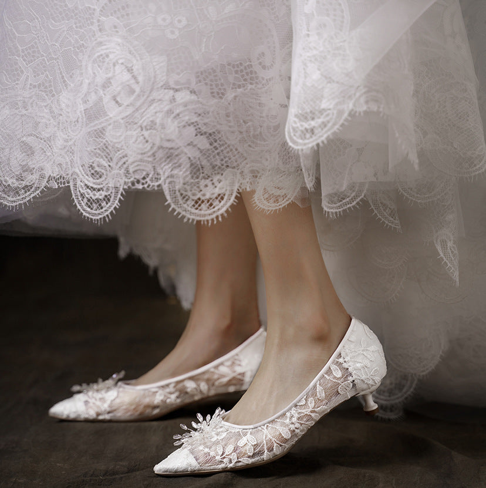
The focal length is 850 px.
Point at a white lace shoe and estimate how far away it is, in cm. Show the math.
Pixel: (286, 423)
Edge pixels: (155, 473), (382, 356)
Size in pixels = √((382 − 155)² + (473 − 356)²) = 255 px
Real size ≈ 24.5 cm
Depth = focal length × real size / size in pixels = 850 × 24.5 / 255 = 81.7 cm
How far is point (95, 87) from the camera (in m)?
0.763
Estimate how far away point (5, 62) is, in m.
0.831
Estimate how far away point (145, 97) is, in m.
0.750
